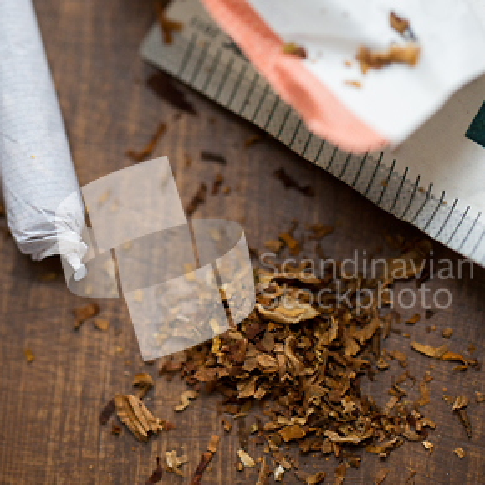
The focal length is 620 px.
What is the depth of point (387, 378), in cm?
7.3
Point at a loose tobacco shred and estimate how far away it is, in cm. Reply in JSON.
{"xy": [387, 56], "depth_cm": 6.5}
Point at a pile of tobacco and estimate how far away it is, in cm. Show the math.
Pixel: (305, 375)
Edge pixels: (141, 439), (459, 355)
Size in pixels = sqrt((459 - 141)^2 + (439 - 355)^2) = 329 px
Actual size: about 3.8 cm
Depth = focal length * actual size / size in pixels = 620 * 3.8 / 329 = 7.2 cm
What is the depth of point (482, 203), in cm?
7.0
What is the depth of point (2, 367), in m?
0.075
